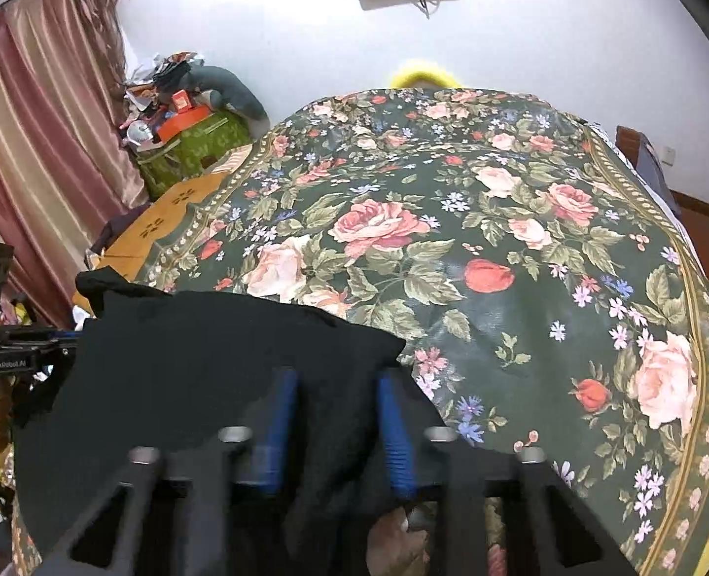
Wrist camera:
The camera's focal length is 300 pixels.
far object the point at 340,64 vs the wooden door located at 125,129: no wooden door in view
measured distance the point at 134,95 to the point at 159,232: 55.9 inches
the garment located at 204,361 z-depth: 5.4 inches
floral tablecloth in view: yes
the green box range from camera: 46.5 inches
